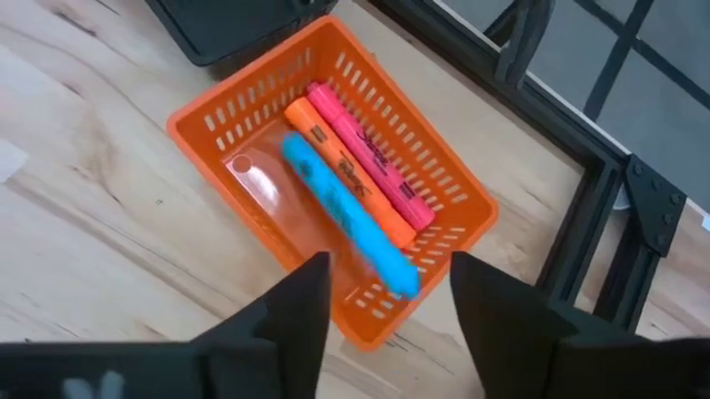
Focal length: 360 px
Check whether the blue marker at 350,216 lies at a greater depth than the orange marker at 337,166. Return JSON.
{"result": false}
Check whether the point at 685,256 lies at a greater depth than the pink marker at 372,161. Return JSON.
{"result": true}
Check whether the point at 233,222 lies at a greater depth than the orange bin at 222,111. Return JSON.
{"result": true}
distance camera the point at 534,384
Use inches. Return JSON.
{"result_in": 2.6}
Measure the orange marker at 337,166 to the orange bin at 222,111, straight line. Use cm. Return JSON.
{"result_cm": 7.7}
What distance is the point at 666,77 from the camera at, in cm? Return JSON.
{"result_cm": 139.9}
